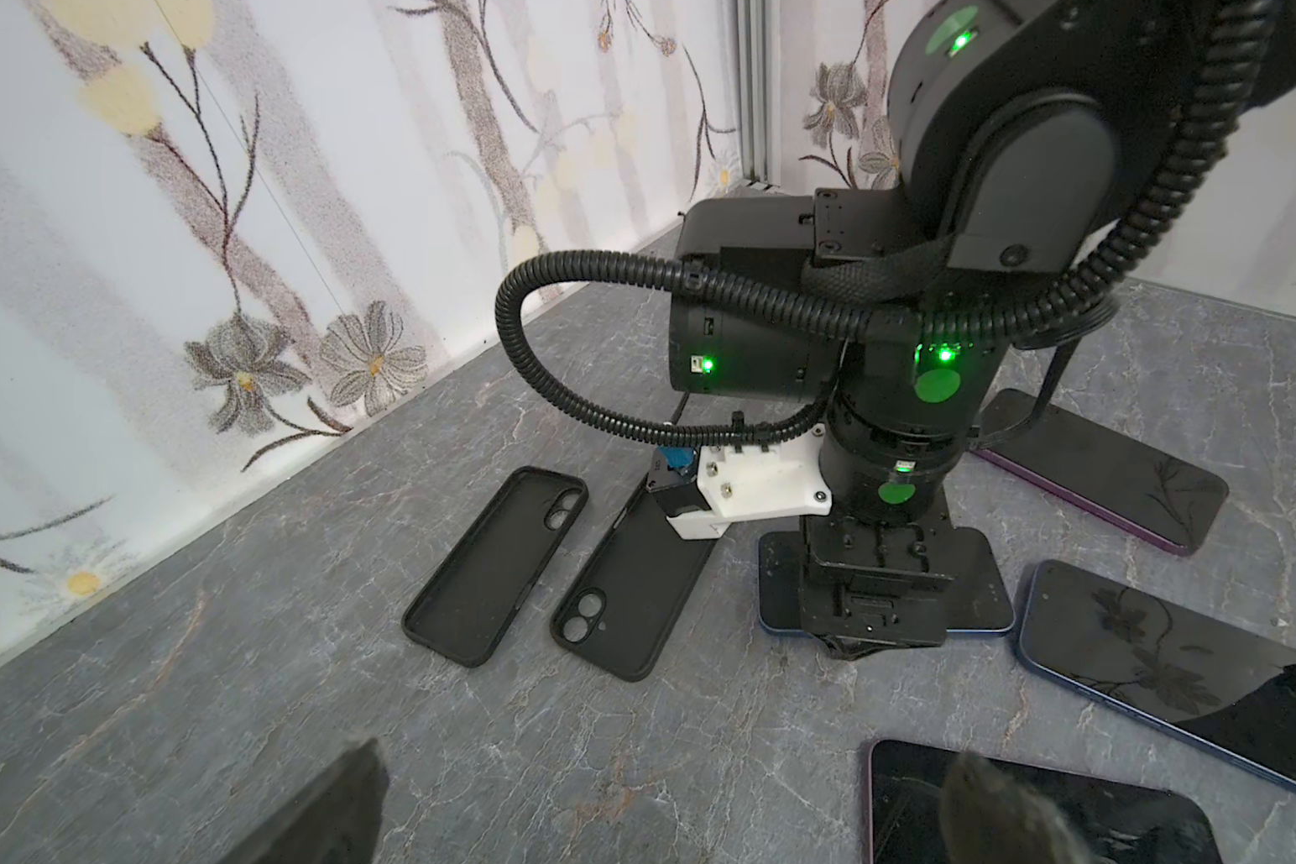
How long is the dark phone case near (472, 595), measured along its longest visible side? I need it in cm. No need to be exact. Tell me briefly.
It's about 15 centimeters long.
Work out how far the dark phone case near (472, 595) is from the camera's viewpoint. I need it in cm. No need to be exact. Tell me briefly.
Maybe 40 centimeters.
